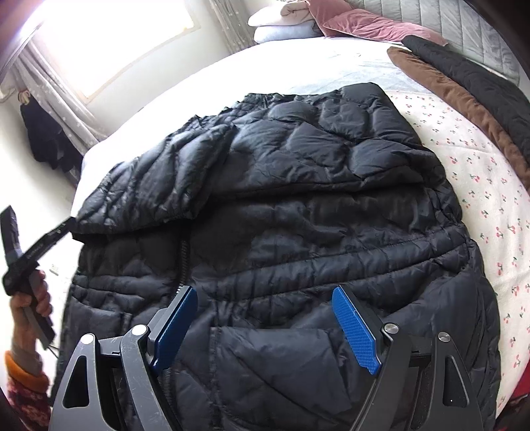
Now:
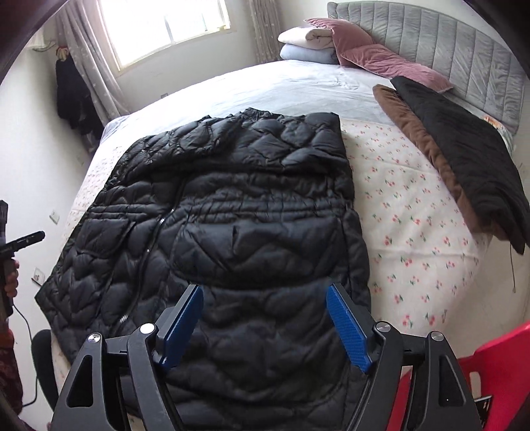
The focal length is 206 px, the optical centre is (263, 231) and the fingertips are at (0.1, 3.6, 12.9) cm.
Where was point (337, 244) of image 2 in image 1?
[483, 318]
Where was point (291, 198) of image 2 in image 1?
[391, 237]
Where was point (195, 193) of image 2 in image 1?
[214, 250]
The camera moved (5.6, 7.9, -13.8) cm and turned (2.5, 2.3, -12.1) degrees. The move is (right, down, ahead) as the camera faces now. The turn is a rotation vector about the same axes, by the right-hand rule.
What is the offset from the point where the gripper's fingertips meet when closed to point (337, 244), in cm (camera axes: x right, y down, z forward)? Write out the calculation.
Match in image 1: (483, 318)
Lens distortion: too large to triangulate
Depth by eye: about 20.8 cm
Right of the camera: about 7.7 cm
Down from the camera: about 1.4 cm
Offset = (right, down, depth) - fingertips = (7.7, 1.4, 20.8) - (0.1, 3.6, 12.9) = (7.6, -2.2, 7.9) cm
Between the fingers? no
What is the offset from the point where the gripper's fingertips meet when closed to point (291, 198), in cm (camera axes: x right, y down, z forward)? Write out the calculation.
Match in image 1: (391, 237)
Lens distortion: too large to triangulate
Depth by eye: about 28.5 cm
Right of the camera = (x - centre x) * depth / focal length = (291 - 263) * 28.5 / 206 = 3.9 cm
Down from the camera = (y - centre y) * depth / focal length = (198 - 231) * 28.5 / 206 = -4.6 cm
Offset = (right, down, depth) - fingertips = (3.9, -4.6, 28.5) - (0.1, 3.6, 12.9) = (3.8, -8.2, 15.6) cm
Between the fingers? no
